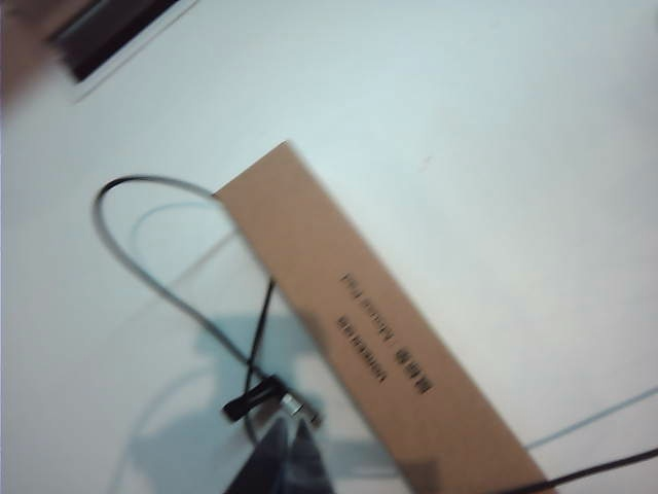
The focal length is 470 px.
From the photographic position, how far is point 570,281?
336mm

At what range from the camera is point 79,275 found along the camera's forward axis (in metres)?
0.41

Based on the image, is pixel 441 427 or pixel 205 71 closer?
pixel 441 427

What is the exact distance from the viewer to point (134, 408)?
1.240ft

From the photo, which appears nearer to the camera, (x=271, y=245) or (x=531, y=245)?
(x=271, y=245)

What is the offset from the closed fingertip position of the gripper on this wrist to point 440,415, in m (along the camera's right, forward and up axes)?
(0.069, 0.178, -0.059)

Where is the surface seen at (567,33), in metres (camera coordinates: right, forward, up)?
(0.180, 0.369, 0.169)

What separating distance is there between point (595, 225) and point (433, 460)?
0.667ft

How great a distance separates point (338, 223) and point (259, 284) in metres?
0.11

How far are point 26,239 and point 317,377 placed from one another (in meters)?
0.29

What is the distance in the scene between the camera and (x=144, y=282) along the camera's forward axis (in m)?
0.39

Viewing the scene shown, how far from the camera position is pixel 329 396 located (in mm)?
351

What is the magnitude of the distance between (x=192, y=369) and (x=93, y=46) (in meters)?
0.32

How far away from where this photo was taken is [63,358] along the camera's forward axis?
0.40 metres

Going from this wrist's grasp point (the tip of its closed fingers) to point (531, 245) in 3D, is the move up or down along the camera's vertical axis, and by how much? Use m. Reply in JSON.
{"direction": "up", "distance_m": 0.040}

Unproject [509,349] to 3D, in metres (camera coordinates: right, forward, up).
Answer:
(0.123, 0.335, -0.072)

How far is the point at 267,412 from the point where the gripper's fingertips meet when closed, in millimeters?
281

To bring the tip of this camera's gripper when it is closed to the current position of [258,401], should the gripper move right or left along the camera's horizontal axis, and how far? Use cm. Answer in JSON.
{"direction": "left", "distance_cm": 4.8}

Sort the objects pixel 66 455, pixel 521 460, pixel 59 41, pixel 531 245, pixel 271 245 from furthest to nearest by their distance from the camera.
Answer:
pixel 59 41 → pixel 66 455 → pixel 531 245 → pixel 271 245 → pixel 521 460

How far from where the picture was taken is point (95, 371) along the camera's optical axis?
389 mm

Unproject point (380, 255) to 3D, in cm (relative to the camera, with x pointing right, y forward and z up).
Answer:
(3.4, 36.4, -0.6)

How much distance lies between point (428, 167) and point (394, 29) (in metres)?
0.12

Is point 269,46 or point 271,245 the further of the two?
point 269,46

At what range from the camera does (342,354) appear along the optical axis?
0.950ft

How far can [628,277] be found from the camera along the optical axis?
0.33 metres

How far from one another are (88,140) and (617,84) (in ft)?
1.46

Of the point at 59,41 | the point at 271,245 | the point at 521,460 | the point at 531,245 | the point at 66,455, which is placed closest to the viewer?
the point at 521,460
